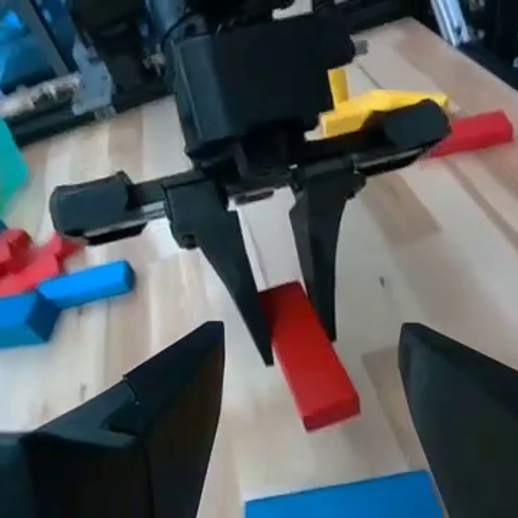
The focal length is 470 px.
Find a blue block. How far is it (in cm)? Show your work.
Pixel: (5, 323)
Edge pixels: (4, 296), (11, 346)
Apparent size = sqrt((11 - 4)^2 + (346 - 296)^2) = 50 px
Real size ≈ 3.8 cm
Depth = focal length * real size / apparent size = 470 * 3.8 / 50 = 35.7 cm
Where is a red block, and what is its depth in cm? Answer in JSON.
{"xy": [321, 389], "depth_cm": 19.0}
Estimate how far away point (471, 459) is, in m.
0.075
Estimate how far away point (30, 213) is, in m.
0.481
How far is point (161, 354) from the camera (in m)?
0.085
